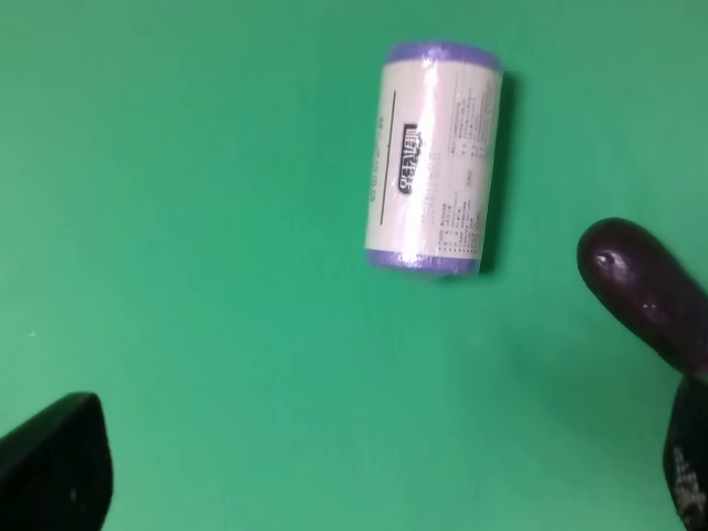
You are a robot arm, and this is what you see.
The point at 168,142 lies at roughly 0.401 meters from the camera.
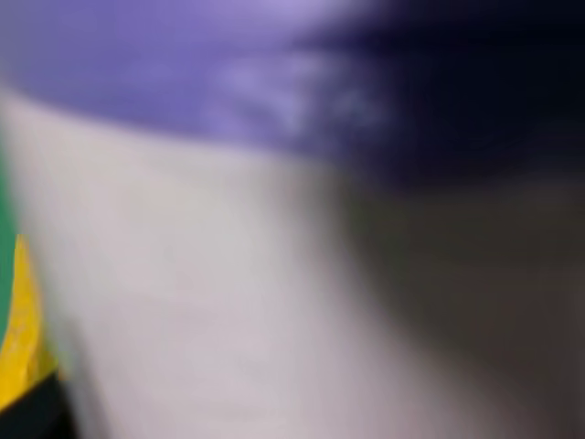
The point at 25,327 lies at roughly 0.377 meters from the camera.
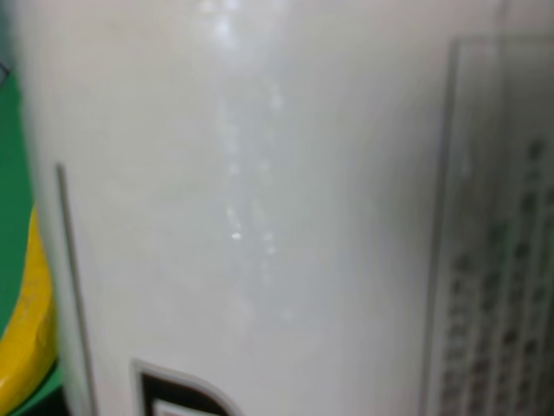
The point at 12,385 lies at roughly 0.344 meters from the camera.
